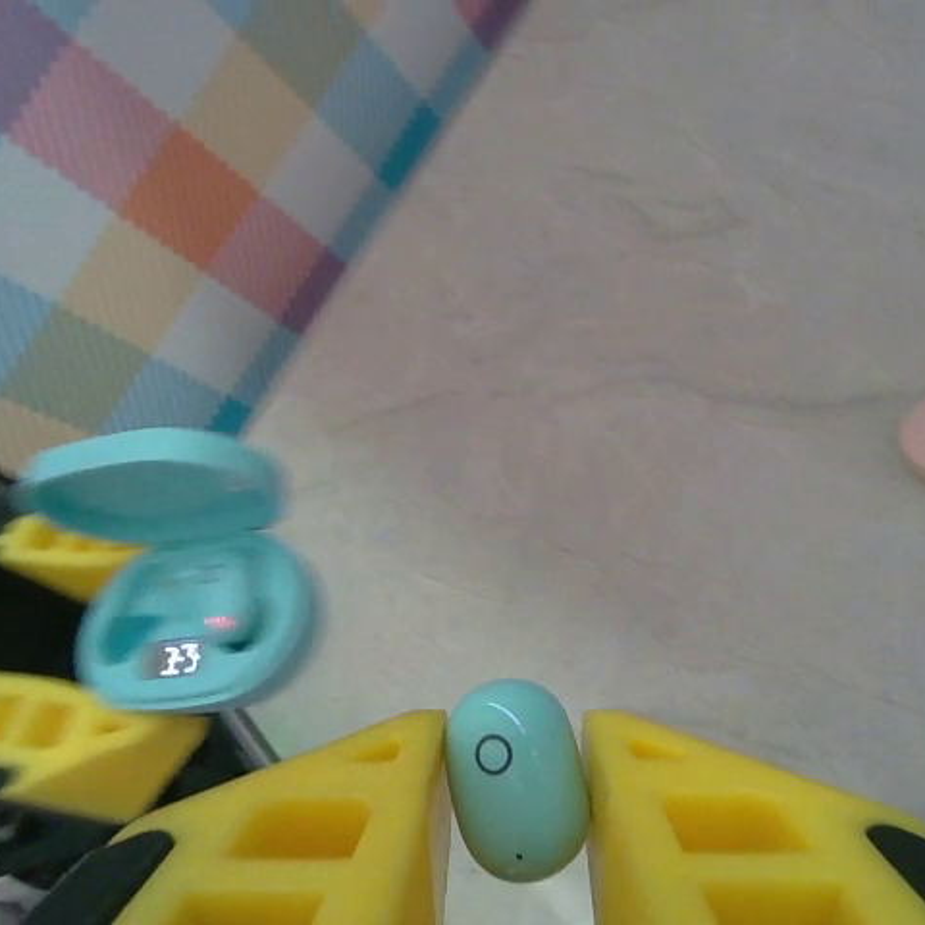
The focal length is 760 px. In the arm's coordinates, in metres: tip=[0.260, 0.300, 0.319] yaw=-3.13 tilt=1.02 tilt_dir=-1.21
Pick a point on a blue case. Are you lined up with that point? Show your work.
Blue case: pixel (201, 627)
Going straight down, the gripper lands at: (515, 750)
Error right in the picture ≈ -0.091 m
Error up in the picture ≈ 0.034 m
Picture right, in the arm's axes = (cos(yaw), sin(yaw)) = (cos(-3.13), sin(-3.13)) = (-1.000, -0.012)
Picture up, in the arm's axes = (-sin(yaw), cos(yaw)) = (0.012, -1.000)
Move = error right · picture right + error up · picture up = -0.091 · (-1.000, -0.012) + 0.034 · (0.012, -1.000) = (0.091, -0.033) m
New position = tip + move = (0.260, 0.300) + (0.091, -0.033) = (0.351, 0.267) m
Distance to move = √(0.091² + (-0.033)²) = 0.097 m
Lined up (within 0.02 m)? 0.097 ≥ 0.02, so no
